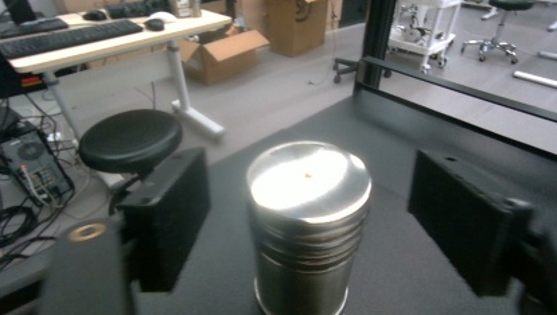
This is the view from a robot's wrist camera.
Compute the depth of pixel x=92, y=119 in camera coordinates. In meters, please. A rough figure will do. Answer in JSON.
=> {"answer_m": 1.80}
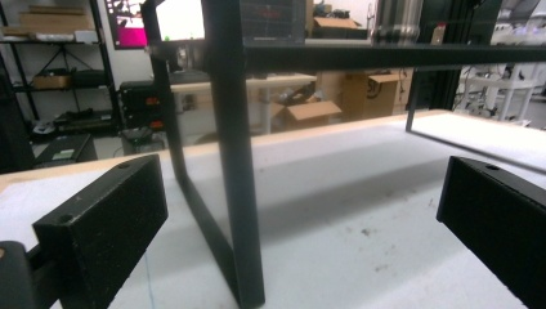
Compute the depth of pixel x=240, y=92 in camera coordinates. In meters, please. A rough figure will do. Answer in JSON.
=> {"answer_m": 0.12}
